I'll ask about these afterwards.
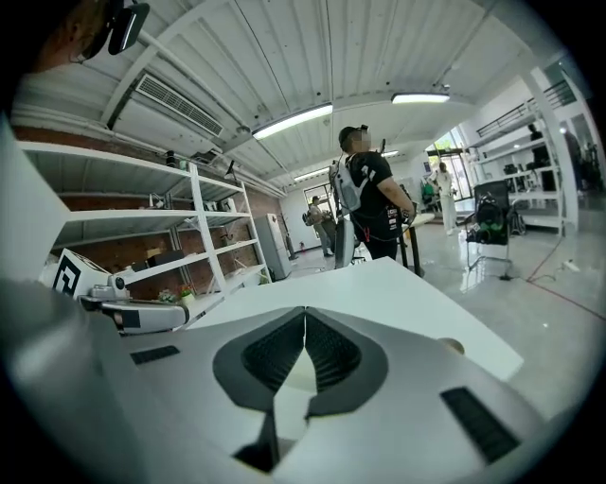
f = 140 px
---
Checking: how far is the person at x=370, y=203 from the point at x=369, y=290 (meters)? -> 0.72 metres
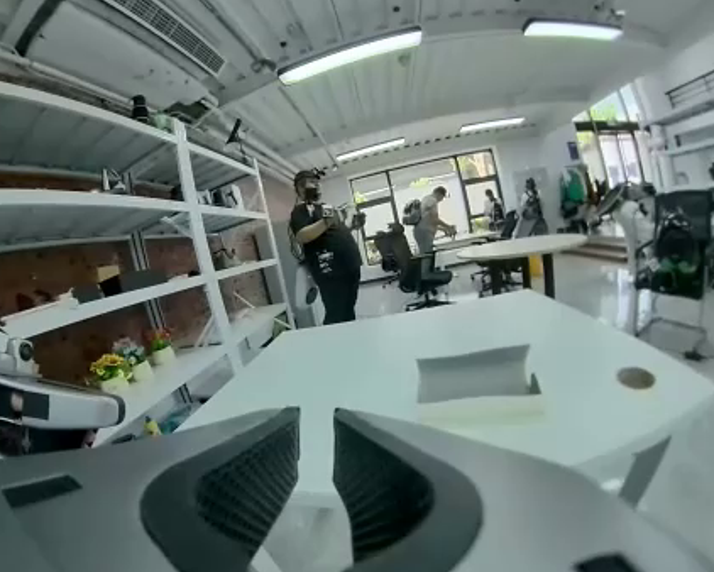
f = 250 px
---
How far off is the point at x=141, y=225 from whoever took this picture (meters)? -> 1.23 metres
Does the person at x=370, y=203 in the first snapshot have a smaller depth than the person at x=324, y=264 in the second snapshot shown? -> Yes
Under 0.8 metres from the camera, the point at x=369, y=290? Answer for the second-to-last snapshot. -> Yes
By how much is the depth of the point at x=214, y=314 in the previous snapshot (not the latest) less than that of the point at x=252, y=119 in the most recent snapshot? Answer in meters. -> 2.32 metres
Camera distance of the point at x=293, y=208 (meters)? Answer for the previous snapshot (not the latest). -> 5.32 metres
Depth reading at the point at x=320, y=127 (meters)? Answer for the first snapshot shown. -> 2.47 metres
